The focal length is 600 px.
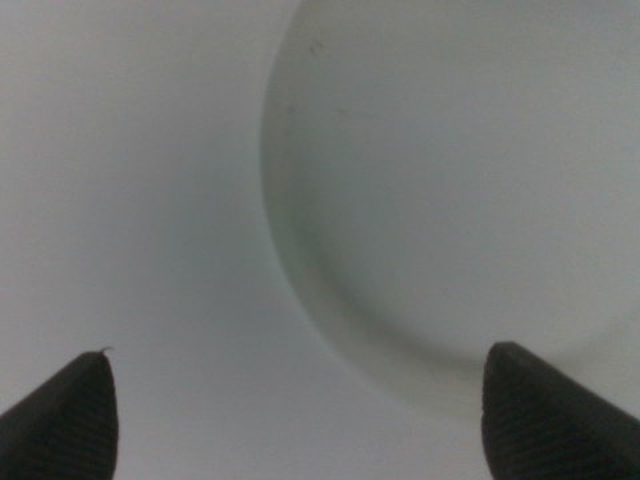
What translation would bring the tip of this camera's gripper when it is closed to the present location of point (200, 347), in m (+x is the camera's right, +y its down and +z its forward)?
(-0.040, 0.010, 0.097)

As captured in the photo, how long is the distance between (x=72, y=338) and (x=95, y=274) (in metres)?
0.02

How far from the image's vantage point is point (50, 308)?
0.673 ft

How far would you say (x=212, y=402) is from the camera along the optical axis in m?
0.22

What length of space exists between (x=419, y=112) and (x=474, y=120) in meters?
0.02

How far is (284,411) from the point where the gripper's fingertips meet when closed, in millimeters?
109

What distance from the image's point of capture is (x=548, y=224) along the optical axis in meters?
0.24

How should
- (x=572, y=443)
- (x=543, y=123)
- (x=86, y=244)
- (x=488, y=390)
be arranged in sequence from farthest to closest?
(x=543, y=123)
(x=86, y=244)
(x=488, y=390)
(x=572, y=443)

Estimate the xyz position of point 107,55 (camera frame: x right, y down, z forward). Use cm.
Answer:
(-7.4, -6.4, 20.6)

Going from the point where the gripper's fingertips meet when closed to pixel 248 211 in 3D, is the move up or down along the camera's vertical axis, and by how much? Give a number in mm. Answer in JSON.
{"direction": "up", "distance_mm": 40}

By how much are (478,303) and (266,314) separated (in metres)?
0.08

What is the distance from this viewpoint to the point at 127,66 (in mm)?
208

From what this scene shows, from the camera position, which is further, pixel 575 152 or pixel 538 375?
pixel 575 152

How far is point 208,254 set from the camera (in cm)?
21.4

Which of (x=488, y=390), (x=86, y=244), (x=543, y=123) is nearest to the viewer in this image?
(x=488, y=390)

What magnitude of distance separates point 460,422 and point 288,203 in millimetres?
106

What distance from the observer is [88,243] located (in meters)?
0.21

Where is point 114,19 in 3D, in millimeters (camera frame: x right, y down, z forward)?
(-71, -77, 207)

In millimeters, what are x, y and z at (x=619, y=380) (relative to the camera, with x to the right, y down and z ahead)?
(116, 55, 243)

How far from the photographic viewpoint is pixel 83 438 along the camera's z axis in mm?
100

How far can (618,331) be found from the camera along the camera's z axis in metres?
0.24

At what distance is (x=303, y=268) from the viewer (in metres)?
0.22

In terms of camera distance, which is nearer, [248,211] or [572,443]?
[572,443]

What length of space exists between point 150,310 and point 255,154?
0.221 feet

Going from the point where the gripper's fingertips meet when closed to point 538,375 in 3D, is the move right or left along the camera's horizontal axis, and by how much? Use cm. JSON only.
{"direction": "right", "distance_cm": 3.9}

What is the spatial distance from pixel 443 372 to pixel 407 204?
64mm
